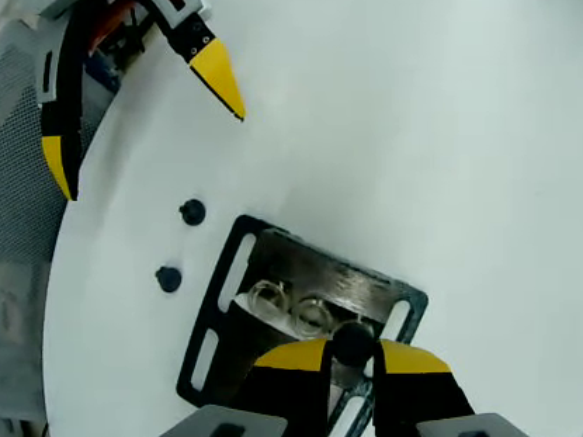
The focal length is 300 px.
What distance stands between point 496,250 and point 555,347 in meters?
0.109

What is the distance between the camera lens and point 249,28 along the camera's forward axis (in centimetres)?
22.2

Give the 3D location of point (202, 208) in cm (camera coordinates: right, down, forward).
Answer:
(-6.3, -0.6, 20.4)

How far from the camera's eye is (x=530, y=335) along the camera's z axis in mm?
159

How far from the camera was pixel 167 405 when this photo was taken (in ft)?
0.646

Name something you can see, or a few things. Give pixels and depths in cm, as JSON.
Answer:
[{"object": "dark rubber stopper", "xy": [356, 343], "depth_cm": 11.6}]

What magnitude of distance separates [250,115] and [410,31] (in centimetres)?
15.2

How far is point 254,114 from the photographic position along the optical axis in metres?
0.210

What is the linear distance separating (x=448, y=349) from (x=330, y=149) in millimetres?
162

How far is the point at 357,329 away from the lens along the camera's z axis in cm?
11.9

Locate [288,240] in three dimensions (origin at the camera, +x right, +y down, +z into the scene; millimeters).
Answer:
(-2, 12, 153)

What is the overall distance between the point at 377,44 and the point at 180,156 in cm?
17.9

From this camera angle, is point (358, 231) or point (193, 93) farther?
point (193, 93)

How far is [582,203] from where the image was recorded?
0.160m

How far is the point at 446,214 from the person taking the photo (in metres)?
0.181

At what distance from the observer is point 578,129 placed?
165 millimetres

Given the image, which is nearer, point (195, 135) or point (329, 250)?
point (329, 250)
